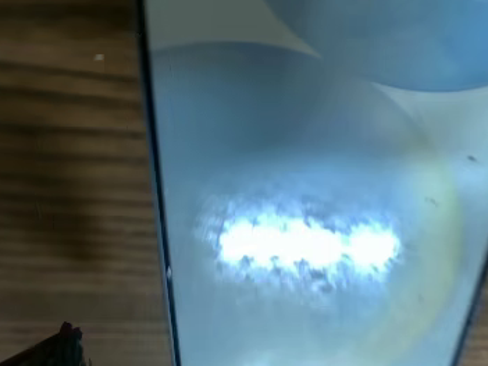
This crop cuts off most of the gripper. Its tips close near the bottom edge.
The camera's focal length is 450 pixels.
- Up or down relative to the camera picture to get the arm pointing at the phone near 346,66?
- Up
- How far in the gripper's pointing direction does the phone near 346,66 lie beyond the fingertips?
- 2.1 cm
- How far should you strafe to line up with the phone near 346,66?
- 1.0 cm to the right
